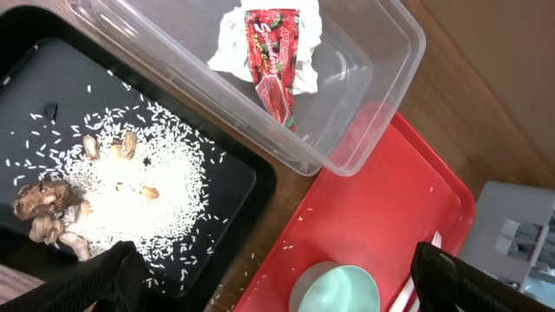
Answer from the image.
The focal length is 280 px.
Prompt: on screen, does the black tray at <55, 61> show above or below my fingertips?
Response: above

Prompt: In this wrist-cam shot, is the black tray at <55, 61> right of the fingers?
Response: no

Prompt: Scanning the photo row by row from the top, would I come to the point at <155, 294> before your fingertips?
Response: no

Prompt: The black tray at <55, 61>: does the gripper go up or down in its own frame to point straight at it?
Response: up

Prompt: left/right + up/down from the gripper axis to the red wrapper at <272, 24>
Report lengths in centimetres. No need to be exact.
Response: left 1 centimetre and up 7 centimetres

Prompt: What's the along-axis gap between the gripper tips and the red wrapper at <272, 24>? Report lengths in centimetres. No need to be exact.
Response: 25 centimetres

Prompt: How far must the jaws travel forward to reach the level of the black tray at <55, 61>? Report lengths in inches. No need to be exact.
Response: 8 inches

